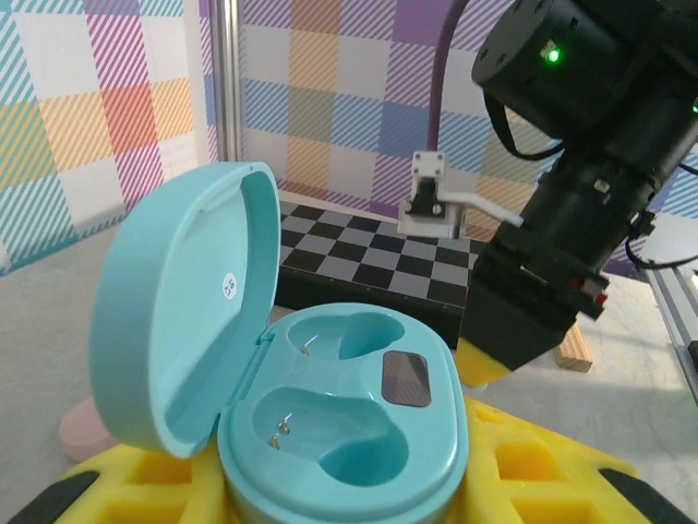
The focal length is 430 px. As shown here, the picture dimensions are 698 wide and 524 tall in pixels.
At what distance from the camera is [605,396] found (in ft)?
1.293

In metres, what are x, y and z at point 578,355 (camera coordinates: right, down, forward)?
(0.233, 0.091, 0.420)

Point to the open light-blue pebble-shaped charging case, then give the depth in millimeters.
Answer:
[425, 438], 63 millimeters

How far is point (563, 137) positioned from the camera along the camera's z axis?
0.229m

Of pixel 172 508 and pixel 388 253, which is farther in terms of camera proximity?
pixel 388 253

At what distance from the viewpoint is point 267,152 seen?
2.725 feet

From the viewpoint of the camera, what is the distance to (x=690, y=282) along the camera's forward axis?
1.960 feet

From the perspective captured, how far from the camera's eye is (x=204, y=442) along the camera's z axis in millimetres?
63

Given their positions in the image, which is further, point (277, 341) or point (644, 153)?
point (644, 153)

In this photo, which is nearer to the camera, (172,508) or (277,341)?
(172,508)

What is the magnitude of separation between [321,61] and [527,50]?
1.909 ft

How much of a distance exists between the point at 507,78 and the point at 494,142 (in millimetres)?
493

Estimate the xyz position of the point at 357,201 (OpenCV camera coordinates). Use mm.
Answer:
(27, -116, 802)

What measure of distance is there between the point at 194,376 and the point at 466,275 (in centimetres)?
43.9

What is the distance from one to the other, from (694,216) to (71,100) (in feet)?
2.809

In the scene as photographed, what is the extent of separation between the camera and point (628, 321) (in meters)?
0.503

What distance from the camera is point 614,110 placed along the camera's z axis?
225 mm

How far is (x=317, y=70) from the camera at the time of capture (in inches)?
28.49
